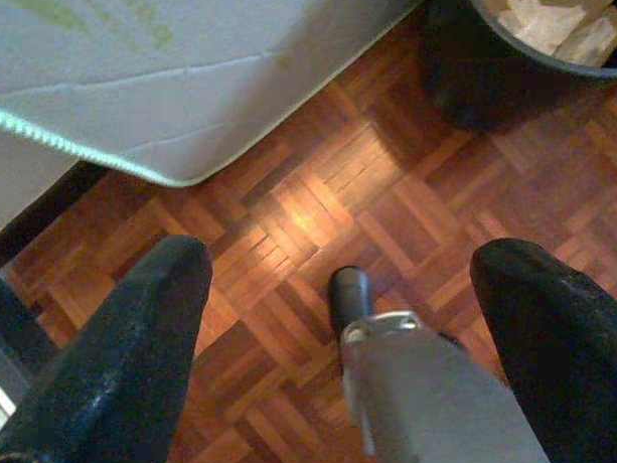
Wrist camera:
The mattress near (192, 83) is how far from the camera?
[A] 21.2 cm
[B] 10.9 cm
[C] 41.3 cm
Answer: C
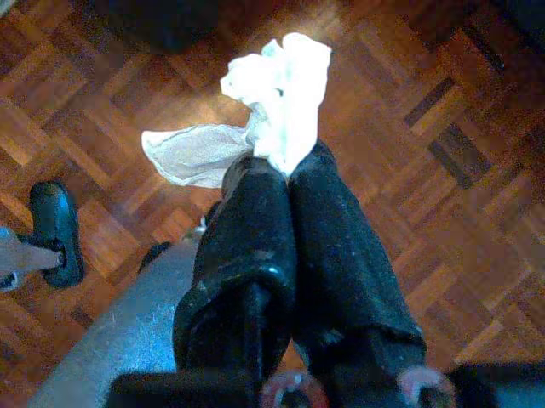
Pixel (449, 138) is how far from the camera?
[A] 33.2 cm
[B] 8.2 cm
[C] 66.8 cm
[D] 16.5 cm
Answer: C
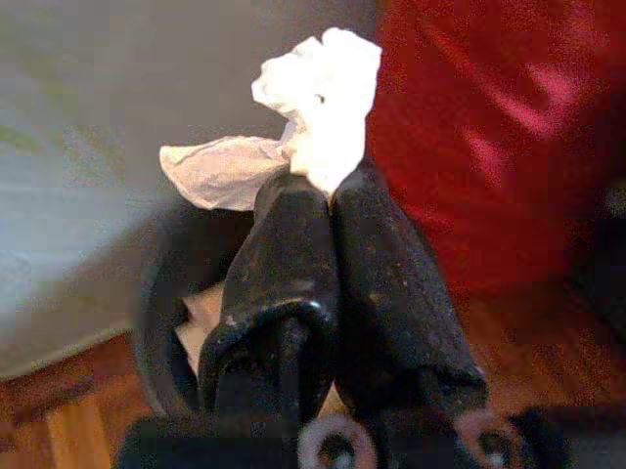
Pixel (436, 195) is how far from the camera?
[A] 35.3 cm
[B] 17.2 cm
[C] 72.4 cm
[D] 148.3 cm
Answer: A
